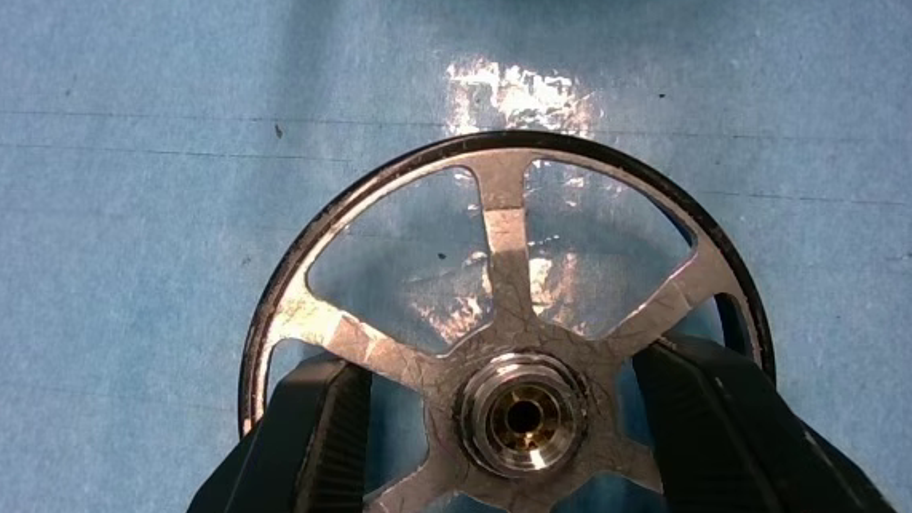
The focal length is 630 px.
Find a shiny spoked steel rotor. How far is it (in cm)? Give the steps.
Pixel: (523, 409)
Edge pixels: (262, 296), (652, 457)
Apparent size = √((652 − 262)² + (457 − 296)²) = 422 px
Actual size ≈ 6.7 cm
Depth = focal length × actual size / apparent size = 630 × 6.7 / 422 = 10.0 cm
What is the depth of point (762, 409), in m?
0.073
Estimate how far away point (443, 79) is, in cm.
13.4
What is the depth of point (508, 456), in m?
0.093
